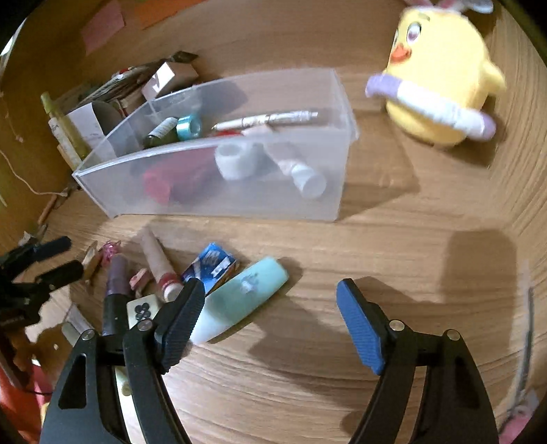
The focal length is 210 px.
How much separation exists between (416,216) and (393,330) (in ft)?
0.38

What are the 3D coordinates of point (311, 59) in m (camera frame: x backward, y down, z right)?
(-0.256, -0.249, 0.060)

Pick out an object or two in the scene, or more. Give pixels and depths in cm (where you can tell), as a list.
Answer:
- bin (221,202): 15.9 cm
- blue packet (213,266): 13.9 cm
- plush (439,74)
- mint-green tube (242,295): 11.8 cm

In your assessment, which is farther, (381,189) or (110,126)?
(110,126)

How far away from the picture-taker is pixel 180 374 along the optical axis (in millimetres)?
101

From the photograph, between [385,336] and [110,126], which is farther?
[110,126]

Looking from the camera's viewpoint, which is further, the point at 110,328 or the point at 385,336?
the point at 110,328

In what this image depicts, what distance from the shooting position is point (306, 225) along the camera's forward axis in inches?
6.18

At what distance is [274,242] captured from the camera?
0.15m

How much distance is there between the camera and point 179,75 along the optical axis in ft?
0.82

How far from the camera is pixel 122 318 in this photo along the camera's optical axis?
0.11 meters

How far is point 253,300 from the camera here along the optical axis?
117 millimetres

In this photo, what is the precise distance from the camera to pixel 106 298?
0.11 meters

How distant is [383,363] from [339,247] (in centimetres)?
9.2

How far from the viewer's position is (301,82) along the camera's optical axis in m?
0.20

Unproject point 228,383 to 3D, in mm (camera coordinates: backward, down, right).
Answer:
(-96, 93, -26)

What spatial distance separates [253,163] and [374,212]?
9.9 cm

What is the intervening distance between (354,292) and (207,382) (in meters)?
0.10
